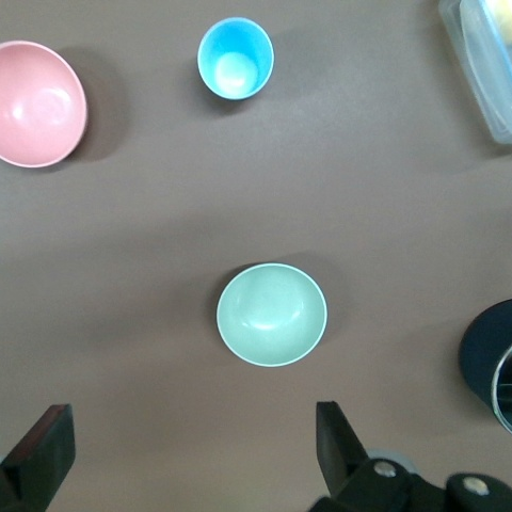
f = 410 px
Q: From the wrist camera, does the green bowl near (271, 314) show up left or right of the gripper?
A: Right, no doubt.
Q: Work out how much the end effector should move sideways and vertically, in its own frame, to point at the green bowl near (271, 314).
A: It's 0.079 m to the right and 0.061 m down.
